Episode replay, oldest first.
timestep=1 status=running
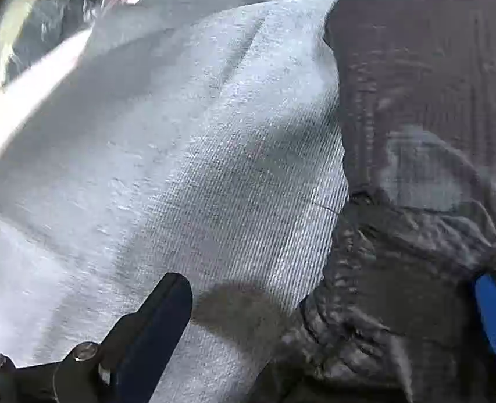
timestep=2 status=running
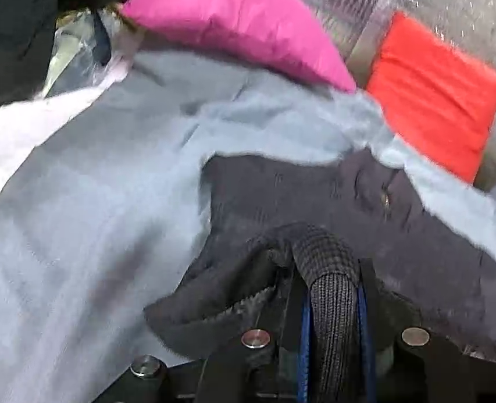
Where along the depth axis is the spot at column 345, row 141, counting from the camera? Roughly 59.9 cm.
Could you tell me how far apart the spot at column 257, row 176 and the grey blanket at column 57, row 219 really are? Approximately 23.4 cm.
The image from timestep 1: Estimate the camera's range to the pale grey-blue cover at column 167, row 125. That's 17.9 cm.
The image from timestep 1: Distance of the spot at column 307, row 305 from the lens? About 10.9 cm from the camera.
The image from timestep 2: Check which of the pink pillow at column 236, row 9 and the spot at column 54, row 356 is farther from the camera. The pink pillow at column 236, row 9 is farther.
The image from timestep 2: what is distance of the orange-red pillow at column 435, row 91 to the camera Around 78.0 cm.
